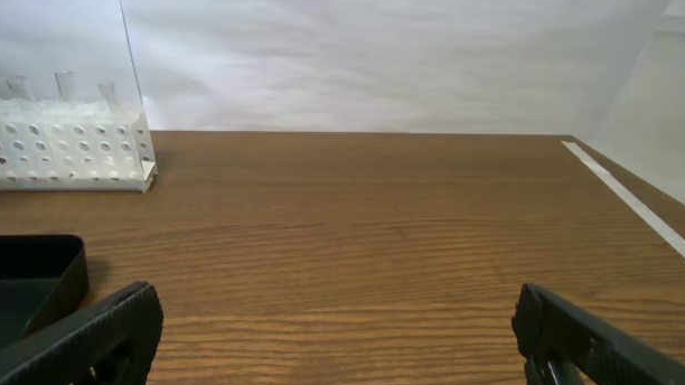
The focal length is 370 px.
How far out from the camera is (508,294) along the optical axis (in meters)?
0.340

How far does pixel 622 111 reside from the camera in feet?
2.248

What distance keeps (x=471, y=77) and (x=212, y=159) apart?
43.9 cm

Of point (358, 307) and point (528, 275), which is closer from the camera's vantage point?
point (358, 307)

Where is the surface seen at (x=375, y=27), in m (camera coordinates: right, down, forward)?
(0.050, -0.250, 0.552)

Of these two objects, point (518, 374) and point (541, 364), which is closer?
point (541, 364)

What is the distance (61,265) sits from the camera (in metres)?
0.306

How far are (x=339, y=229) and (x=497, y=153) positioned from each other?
0.345 m

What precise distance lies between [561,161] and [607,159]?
97 mm

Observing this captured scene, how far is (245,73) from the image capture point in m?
0.564

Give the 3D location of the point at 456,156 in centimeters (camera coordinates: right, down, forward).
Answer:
(18.1, -5.8, 58.6)

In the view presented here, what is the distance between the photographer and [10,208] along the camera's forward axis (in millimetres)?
392

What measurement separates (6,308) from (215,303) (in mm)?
160

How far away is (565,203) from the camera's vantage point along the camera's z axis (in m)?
0.489

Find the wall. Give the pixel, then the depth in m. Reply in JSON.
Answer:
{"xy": [371, 55], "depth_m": 0.574}

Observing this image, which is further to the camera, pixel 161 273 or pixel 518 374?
pixel 161 273

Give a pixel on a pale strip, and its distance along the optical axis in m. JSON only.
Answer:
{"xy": [628, 197], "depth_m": 0.514}

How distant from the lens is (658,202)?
0.511 metres

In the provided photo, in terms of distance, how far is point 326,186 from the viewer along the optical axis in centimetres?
48.1
